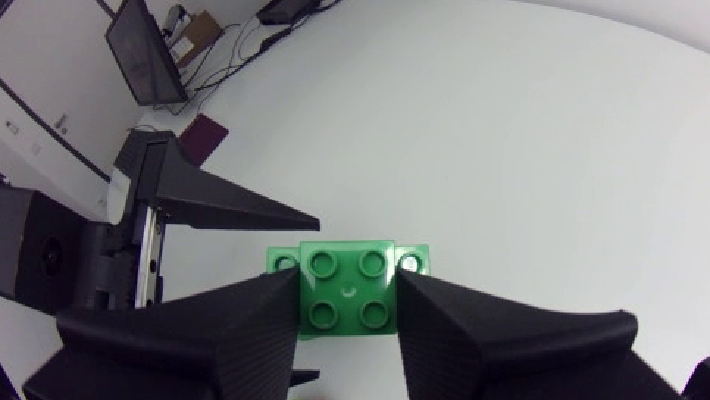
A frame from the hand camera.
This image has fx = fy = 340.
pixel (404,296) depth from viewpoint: 9.5 cm.
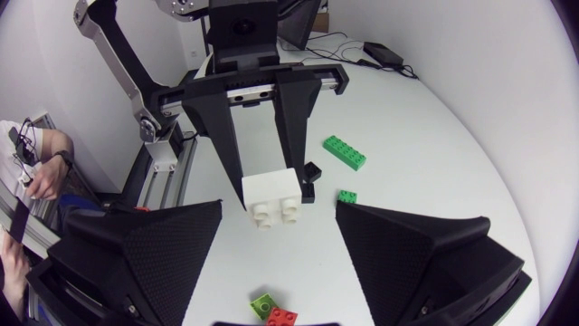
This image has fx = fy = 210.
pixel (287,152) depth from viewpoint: 13.8 cm.
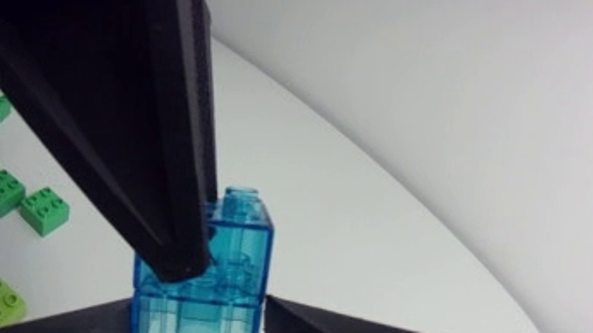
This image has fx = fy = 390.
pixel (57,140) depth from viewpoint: 5.8 cm.
